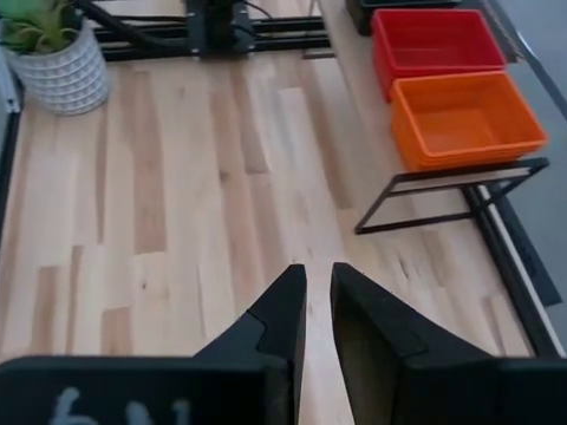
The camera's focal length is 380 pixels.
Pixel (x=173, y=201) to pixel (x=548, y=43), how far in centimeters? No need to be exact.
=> around 265 cm
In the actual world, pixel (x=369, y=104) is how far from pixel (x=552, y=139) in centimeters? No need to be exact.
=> around 184 cm
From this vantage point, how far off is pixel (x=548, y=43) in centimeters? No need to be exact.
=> around 230 cm
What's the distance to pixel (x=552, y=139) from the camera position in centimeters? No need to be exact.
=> around 190 cm
